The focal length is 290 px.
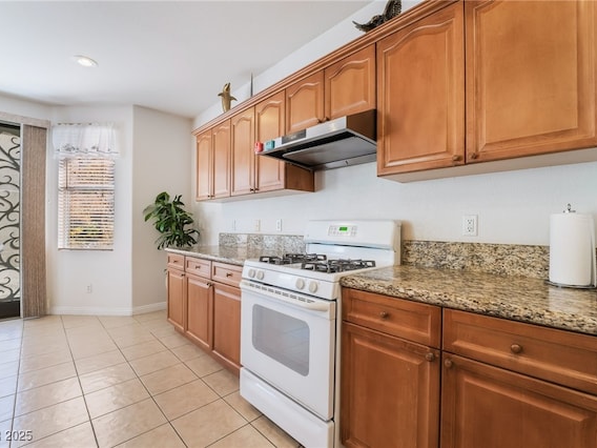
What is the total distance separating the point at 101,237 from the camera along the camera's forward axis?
377 cm

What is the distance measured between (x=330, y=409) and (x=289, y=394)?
0.28 metres

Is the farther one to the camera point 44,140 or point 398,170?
point 44,140

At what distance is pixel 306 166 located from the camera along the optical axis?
233cm

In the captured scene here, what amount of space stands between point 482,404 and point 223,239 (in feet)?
9.82

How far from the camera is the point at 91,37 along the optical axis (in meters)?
2.38

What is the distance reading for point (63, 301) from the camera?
12.5 feet

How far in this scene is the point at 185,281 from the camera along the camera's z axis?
2.78m

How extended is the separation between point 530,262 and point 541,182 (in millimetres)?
387

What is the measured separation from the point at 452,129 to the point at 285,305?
122 centimetres

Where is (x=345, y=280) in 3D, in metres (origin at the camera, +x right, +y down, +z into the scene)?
(0.23, 0.27, 1.35)

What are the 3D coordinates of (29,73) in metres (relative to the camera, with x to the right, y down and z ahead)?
(-2.66, -1.50, 2.95)

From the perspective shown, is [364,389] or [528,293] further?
[364,389]

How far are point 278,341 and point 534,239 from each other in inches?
56.3

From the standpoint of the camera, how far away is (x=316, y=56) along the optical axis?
2.37 m

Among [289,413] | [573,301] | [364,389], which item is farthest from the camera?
[289,413]

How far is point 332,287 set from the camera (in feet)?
4.41

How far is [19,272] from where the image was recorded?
3.62 m

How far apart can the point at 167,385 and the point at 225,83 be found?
2907 mm

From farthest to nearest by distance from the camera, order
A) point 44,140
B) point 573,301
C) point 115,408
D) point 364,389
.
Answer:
point 44,140, point 115,408, point 364,389, point 573,301

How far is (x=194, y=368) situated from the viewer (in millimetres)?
2359

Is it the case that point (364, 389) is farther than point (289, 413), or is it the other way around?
point (289, 413)

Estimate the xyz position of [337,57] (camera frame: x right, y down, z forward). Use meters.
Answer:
(0.25, -1.04, 1.78)
